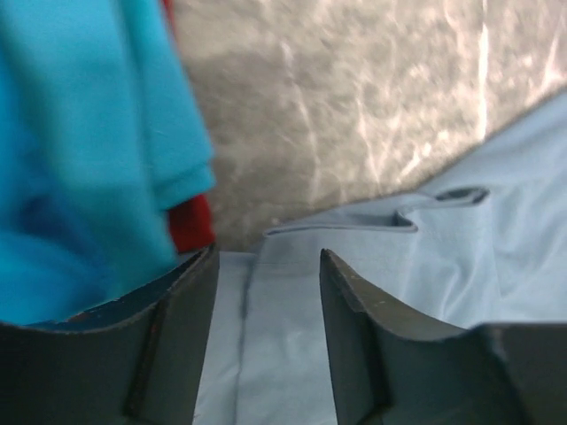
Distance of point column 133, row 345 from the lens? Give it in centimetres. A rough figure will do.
7 centimetres
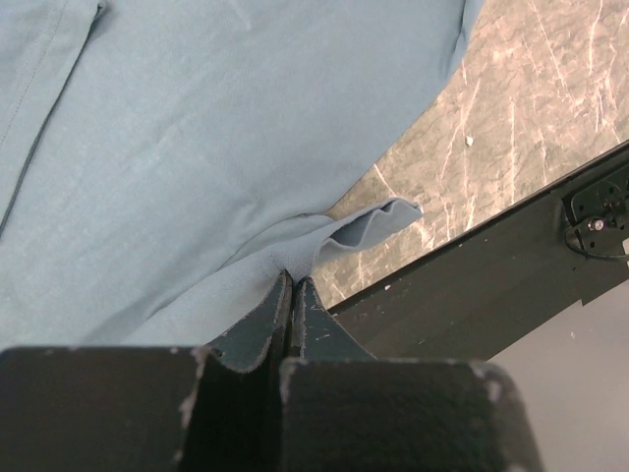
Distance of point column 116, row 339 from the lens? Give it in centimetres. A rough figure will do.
28 centimetres
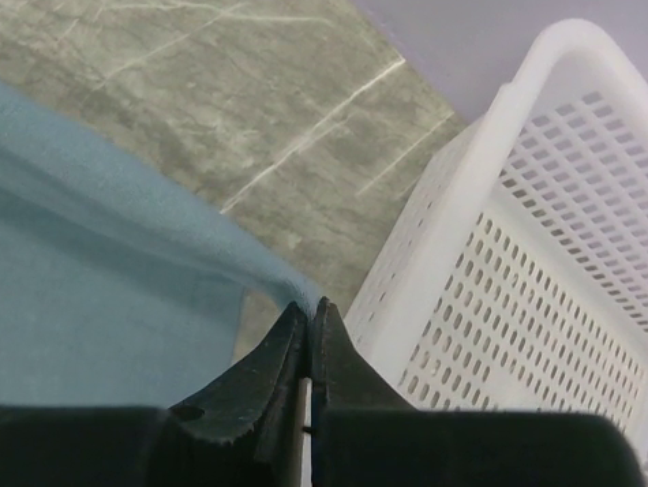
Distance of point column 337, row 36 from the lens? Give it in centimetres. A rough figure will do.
30 centimetres
